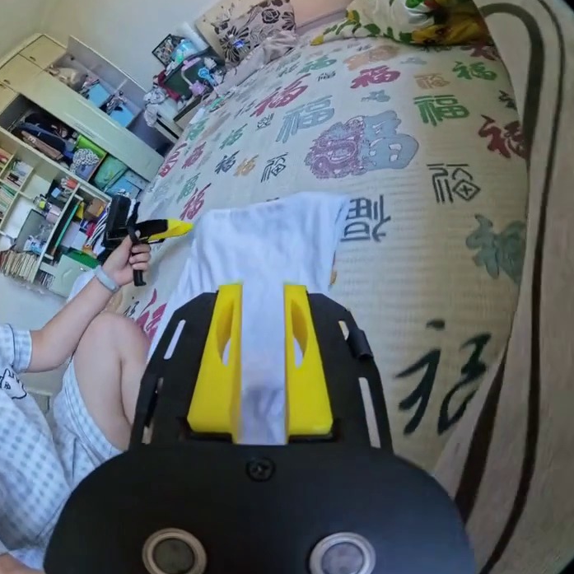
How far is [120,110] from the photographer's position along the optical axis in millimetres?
1706

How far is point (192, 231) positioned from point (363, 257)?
0.369 metres

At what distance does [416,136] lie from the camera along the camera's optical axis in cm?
27.0

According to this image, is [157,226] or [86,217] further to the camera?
[86,217]

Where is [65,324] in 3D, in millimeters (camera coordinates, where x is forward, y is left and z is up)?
(319, 430, -71)

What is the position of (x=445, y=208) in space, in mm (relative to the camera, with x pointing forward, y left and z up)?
(217, -178, 86)

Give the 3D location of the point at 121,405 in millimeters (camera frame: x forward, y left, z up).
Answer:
(330, 307, -223)

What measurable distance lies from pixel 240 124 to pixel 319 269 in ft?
1.963

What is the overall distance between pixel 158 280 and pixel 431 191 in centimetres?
53.7

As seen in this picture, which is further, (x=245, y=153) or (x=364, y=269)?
(x=245, y=153)

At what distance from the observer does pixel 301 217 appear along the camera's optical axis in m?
0.307

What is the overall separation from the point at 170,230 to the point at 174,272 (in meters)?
0.092

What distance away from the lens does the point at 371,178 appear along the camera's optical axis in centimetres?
28.0

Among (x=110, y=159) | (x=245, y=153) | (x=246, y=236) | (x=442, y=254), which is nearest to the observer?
(x=442, y=254)

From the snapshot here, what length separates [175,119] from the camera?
1521 millimetres

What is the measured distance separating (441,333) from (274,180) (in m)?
0.340

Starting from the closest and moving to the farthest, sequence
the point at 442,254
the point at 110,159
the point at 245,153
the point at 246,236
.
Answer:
the point at 442,254 → the point at 246,236 → the point at 245,153 → the point at 110,159

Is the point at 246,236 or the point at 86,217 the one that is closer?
the point at 246,236

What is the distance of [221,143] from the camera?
1.990ft

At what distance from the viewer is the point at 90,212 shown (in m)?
1.726

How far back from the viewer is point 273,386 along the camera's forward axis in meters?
0.227

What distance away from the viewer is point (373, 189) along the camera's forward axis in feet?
0.893

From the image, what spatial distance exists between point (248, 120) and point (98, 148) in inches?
87.47
